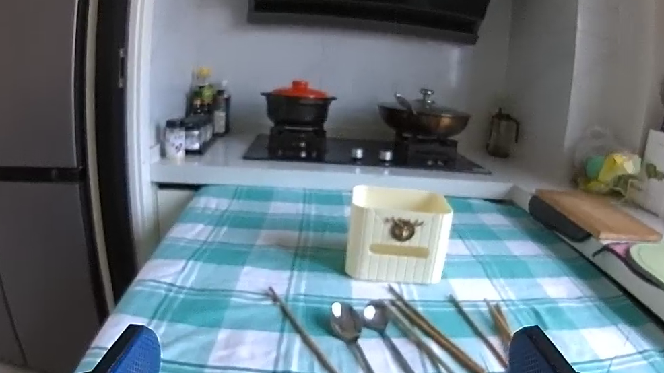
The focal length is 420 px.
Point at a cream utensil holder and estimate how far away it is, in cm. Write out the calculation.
Position in the image: (397, 230)
Edge pixels: (348, 231), (448, 240)
Span in the image = √((448 − 348)² + (240 − 231)²) = 100 px
Physical span ≈ 16.0 cm
Depth = focal length × physical span / span in the image = 420 × 16.0 / 100 = 67.2 cm
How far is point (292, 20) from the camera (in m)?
1.450
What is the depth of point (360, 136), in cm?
166.4
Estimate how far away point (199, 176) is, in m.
1.079
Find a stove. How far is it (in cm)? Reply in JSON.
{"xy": [289, 142], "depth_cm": 130.2}
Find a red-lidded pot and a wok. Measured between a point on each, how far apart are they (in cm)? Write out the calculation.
Red-lidded pot: at (289, 106), depth ≈ 127.7 cm
Wok: at (427, 118), depth ≈ 125.6 cm
Gap across the image ≈ 43.6 cm
Depth gap = 127.7 − 125.6 = 2.1 cm
Straight-line distance = √(gap across the image² + depth gap²) = √(43.6² + 2.1²) = 43.7 cm
